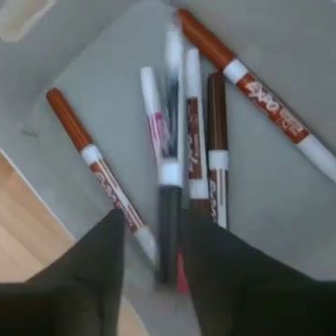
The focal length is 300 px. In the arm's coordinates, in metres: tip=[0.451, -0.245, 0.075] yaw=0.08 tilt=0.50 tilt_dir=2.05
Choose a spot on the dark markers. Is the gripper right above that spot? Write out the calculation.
Dark markers: at (192, 140)
Spot straight below the gripper: (168, 212)
Offset right in the image ~ 0.015 m
Offset up in the image ~ 0.042 m
Image right, in the arm's axes = (cos(yaw), sin(yaw)) = (cos(0.08), sin(0.08)) = (0.997, 0.080)
Image up, in the arm's axes = (-sin(yaw), cos(yaw)) = (-0.080, 0.997)
Move = offset right * image right + offset up * image up = 0.015 * (0.997, 0.080) + 0.042 * (-0.080, 0.997) = (0.012, 0.043) m
Target = tip + move = (0.451, -0.245) + (0.012, 0.043) = (0.463, -0.202) m
Length of the move = sqrt(0.012**2 + 0.043**2) = 0.045 m
Lined up (within 0.02 m)? 0.045 >= 0.02, so no
